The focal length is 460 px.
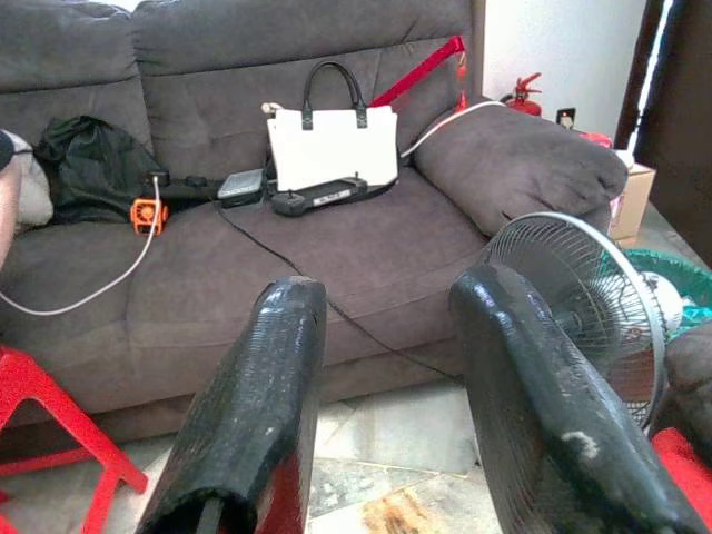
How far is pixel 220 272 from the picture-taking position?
2.697ft

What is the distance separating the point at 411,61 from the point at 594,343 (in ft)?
2.869

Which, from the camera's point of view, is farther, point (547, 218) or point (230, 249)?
point (230, 249)

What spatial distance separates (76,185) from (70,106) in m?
0.221

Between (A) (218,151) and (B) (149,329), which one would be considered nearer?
(B) (149,329)

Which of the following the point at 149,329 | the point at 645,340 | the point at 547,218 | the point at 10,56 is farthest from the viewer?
the point at 10,56

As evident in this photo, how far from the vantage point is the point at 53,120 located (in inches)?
40.78

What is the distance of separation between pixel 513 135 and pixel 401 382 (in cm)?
56.6

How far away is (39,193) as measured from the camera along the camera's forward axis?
97.5cm

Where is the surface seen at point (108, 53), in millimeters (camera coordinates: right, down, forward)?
(-613, -524, 1094)

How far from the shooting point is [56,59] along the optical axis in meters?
1.067

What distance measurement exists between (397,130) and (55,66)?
841 millimetres

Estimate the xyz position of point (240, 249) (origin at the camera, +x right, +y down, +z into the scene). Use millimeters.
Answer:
(-223, -34, 853)

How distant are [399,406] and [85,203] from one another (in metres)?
0.861

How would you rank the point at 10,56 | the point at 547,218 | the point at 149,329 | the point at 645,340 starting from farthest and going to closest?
the point at 10,56, the point at 149,329, the point at 547,218, the point at 645,340

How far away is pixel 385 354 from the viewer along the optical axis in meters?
0.901

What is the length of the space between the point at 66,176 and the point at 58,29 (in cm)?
37.1

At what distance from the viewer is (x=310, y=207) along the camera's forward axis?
91.3 centimetres

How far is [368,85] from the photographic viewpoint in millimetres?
1132

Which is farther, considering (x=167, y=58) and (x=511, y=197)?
(x=167, y=58)

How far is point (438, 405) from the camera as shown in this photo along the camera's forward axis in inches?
41.03

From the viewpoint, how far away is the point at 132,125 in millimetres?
1111

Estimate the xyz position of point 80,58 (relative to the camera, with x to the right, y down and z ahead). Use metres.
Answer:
(-0.671, -0.506, 1.079)
